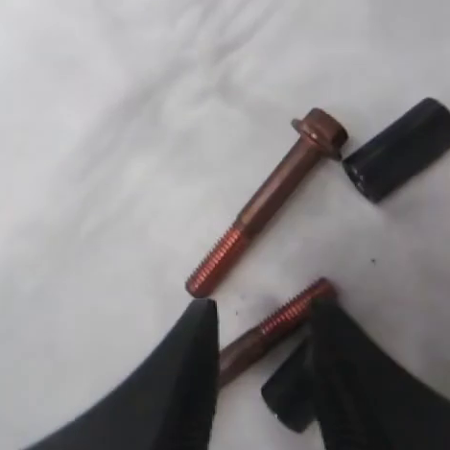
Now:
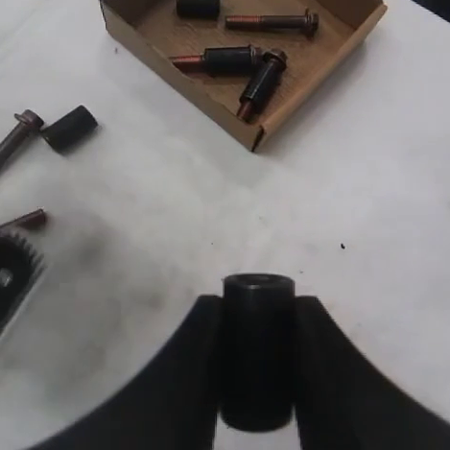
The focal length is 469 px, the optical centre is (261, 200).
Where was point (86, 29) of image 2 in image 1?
out of view
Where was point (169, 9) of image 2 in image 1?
out of view
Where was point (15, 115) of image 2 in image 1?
[294, 122]
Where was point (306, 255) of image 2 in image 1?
out of view
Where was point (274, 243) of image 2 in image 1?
out of view
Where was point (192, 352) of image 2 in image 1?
on the gripper
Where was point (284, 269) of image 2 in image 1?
out of view
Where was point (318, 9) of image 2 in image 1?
out of view
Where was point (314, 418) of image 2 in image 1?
on the gripper
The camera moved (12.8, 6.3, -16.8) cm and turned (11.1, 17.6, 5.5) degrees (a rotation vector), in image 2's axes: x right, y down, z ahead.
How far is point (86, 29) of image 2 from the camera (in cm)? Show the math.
Match in image 1: out of view, so can't triangulate
Estimated depth ~ 36.2 cm
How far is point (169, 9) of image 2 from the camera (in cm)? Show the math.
Match in image 1: out of view, so can't triangulate
Estimated depth ~ 37.8 cm
